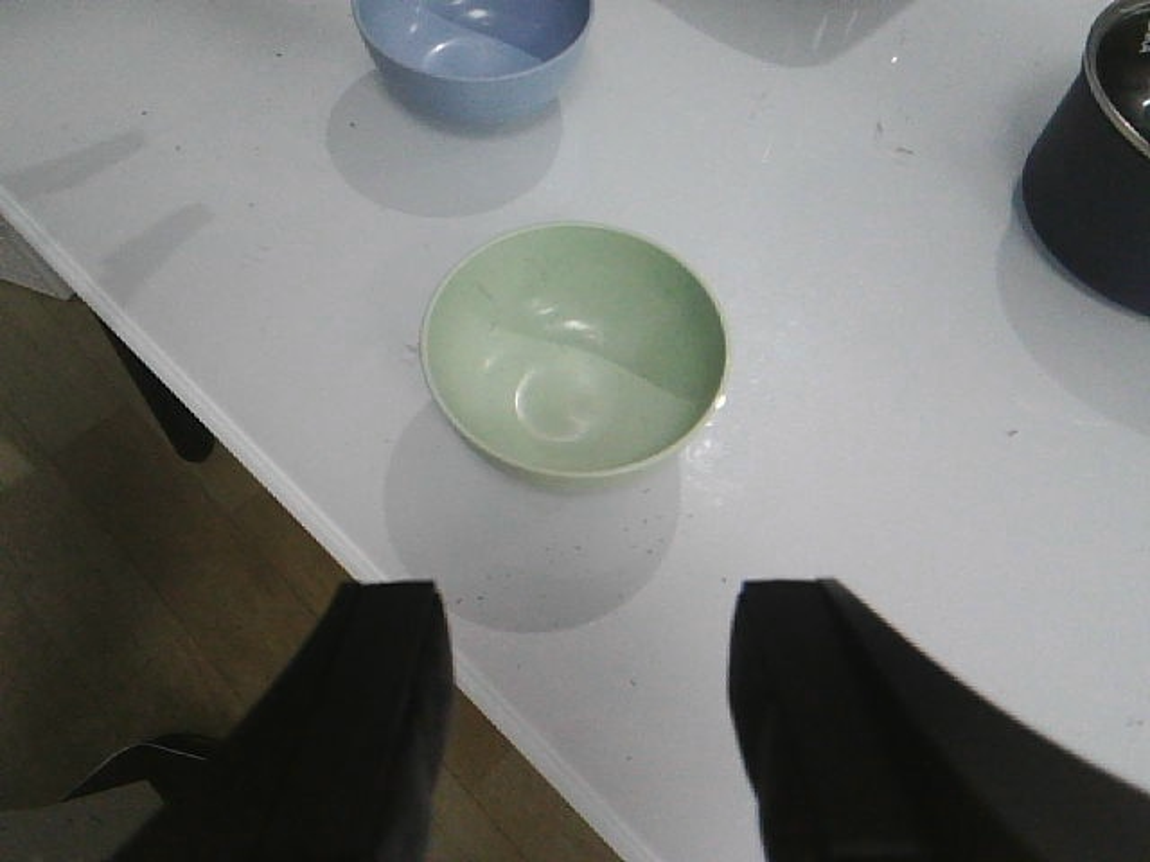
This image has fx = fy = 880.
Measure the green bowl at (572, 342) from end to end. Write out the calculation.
True size ≈ 12.7 cm
Edges: (423, 351), (725, 351)
Size in pixels = 725 - 423 = 302 px
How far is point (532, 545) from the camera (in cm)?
39.4
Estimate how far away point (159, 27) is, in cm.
55.2
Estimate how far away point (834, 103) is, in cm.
55.1
